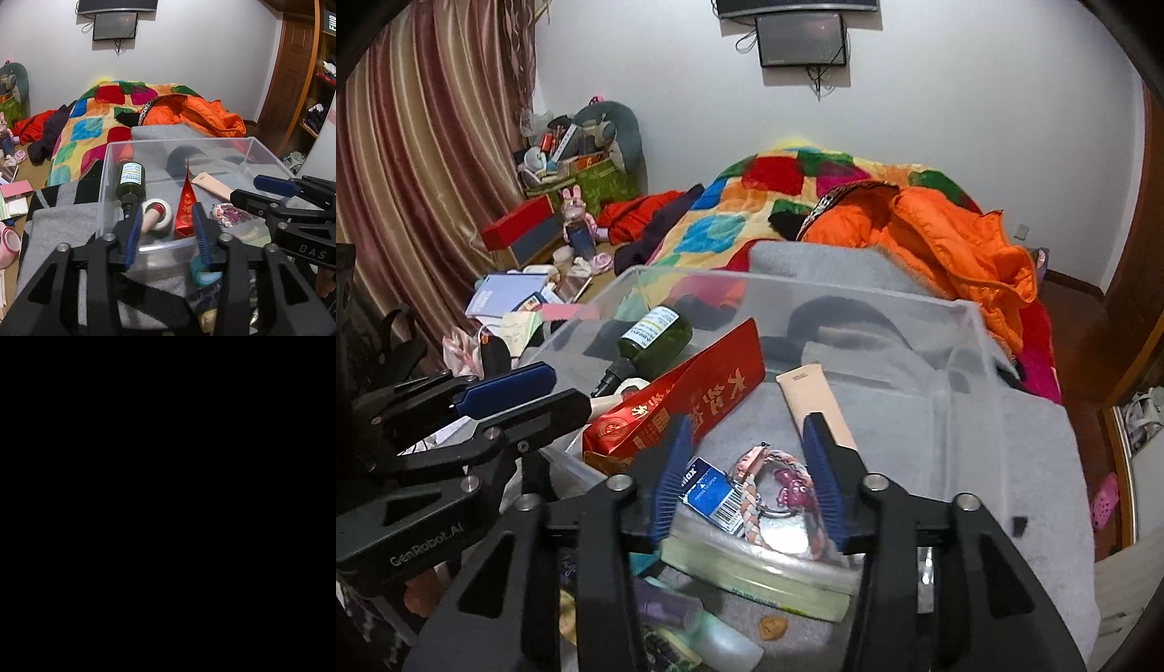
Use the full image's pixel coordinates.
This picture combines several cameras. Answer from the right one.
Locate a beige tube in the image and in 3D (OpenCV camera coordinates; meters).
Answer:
(812,403), at (0.044, 0.039, 0.200)

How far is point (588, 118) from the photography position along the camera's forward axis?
133.0 centimetres

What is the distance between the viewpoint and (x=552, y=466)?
0.19m

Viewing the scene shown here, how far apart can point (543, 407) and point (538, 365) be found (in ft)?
0.17

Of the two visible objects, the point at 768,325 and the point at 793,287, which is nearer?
the point at 793,287

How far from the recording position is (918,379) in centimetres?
20.1

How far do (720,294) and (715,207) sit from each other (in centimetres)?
52.9

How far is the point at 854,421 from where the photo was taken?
19.5 centimetres

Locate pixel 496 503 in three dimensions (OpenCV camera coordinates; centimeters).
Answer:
(-7.8, 5.1, 6.9)

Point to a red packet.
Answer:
[688,408]

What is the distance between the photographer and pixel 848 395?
0.693 ft

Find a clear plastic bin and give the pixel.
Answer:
(972,320)

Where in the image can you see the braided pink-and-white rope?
(755,496)

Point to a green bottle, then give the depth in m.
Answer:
(651, 339), 0.228 m

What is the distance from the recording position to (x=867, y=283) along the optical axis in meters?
0.34

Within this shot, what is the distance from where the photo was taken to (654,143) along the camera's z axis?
1.52m

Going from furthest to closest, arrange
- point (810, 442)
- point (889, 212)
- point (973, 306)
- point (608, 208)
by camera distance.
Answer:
point (608, 208) → point (889, 212) → point (973, 306) → point (810, 442)

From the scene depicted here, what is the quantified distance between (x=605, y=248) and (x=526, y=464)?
104.6 cm

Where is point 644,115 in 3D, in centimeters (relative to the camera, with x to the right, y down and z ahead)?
(-55.3, -127.8, 139.9)

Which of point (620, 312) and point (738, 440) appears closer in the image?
point (738, 440)

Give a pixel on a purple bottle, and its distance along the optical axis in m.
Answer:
(667,605), 0.095 m

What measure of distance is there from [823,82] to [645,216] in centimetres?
104.8

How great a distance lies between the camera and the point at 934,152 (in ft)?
3.78
